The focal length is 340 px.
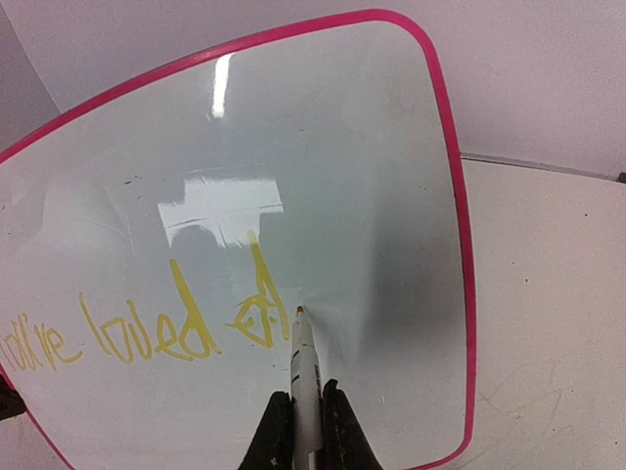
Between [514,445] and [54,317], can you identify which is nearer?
[54,317]

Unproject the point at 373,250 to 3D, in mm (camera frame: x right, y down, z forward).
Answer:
(31, 7, 156)

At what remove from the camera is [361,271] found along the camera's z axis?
0.159m

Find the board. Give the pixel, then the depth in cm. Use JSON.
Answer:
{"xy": [342, 147], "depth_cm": 14.4}

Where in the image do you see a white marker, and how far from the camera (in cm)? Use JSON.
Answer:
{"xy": [304, 362], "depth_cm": 10.9}

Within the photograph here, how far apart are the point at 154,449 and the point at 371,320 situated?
0.591 ft

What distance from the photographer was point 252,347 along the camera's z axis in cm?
16.9

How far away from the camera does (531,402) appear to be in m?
0.223

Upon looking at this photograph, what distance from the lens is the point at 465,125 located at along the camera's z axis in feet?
1.331

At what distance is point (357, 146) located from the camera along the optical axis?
0.144 m

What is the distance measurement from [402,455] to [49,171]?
284 millimetres

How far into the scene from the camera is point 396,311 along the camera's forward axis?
165 mm

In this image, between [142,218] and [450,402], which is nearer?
[142,218]

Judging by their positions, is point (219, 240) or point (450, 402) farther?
point (450, 402)

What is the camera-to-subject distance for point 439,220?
0.153 metres

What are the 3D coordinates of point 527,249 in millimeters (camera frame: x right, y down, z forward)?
(241, 15, 313)

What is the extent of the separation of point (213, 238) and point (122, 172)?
56 millimetres

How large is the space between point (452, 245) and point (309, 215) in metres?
0.072

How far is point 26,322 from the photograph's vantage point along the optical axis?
16.4 centimetres
